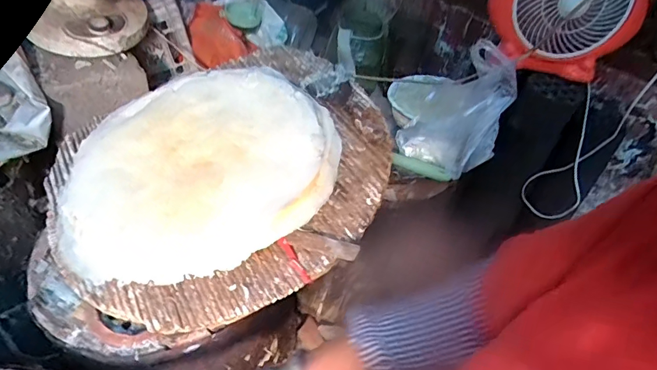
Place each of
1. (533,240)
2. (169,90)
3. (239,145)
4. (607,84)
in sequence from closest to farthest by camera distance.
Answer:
(533,240) → (239,145) → (169,90) → (607,84)

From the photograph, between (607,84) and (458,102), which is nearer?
(458,102)

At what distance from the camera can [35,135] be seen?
0.763 m

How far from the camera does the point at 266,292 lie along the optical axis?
532mm

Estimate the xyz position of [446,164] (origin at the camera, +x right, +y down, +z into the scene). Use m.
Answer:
(0.190, -0.033, 0.709)

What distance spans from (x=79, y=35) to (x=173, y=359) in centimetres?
63.0

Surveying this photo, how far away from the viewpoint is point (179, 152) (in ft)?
2.152

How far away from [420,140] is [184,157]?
1.210ft

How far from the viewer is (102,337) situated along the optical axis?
0.532 metres

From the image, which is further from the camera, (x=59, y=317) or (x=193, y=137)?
(x=193, y=137)

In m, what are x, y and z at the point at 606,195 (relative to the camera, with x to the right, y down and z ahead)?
(0.652, 0.025, 1.036)

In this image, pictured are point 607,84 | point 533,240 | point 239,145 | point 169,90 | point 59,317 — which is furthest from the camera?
point 607,84

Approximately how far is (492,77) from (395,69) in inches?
8.97

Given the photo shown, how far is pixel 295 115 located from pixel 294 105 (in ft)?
0.064

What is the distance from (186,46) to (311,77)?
0.446m

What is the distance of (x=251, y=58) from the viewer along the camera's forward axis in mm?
849

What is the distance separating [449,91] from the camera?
70.6 centimetres

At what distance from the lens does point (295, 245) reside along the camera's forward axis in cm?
56.3

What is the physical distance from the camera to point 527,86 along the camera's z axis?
807 mm

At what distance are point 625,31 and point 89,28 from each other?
38.43 inches

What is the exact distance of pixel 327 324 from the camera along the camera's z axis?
0.965 meters

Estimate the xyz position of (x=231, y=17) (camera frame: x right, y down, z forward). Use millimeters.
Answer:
(-236, -406, 1072)
